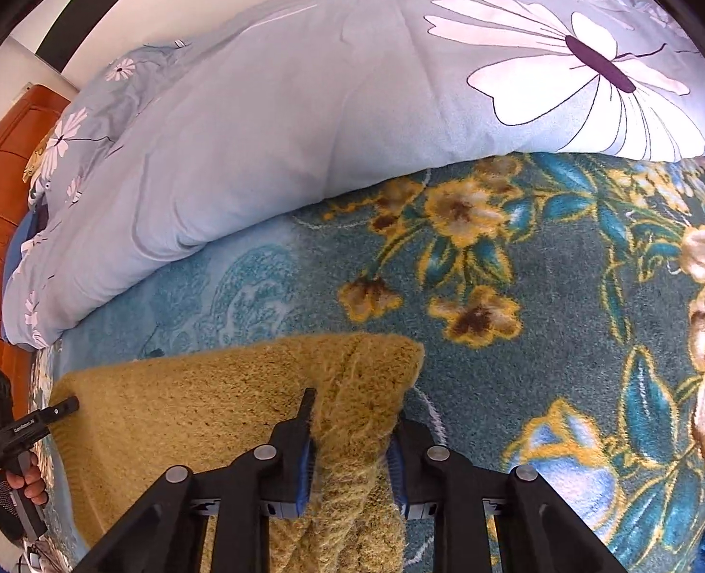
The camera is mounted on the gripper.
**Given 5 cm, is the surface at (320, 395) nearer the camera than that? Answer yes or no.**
no

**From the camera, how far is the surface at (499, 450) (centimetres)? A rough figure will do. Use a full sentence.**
Looking through the camera, the surface at (499, 450) is about 10 cm away.

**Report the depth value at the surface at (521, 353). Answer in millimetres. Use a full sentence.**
The camera is separated from the surface at (521, 353) by 111 mm.

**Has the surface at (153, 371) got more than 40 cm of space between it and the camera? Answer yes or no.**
no

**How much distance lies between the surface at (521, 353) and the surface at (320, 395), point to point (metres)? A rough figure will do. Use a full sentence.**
Going straight from the surface at (521, 353) to the surface at (320, 395) covers 0.09 m.

